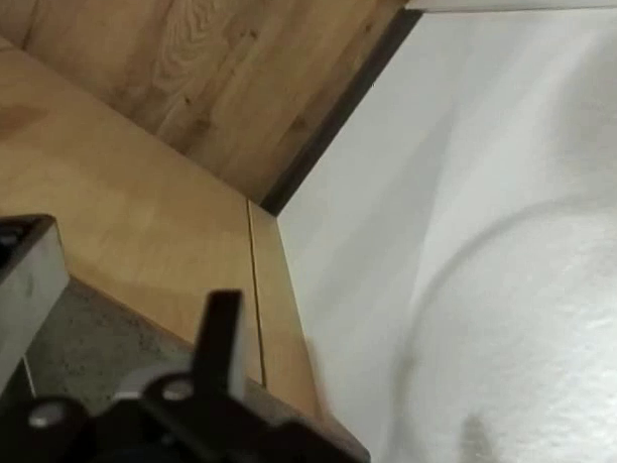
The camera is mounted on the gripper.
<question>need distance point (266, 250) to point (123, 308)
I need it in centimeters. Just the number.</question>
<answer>56.7</answer>
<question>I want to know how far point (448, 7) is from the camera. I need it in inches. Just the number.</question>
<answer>40.5</answer>
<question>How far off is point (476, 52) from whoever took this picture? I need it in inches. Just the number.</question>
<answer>32.7</answer>
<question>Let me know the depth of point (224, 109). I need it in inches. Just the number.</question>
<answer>50.7</answer>
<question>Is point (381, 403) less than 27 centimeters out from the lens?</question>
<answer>no</answer>
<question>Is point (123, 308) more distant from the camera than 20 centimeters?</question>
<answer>yes</answer>
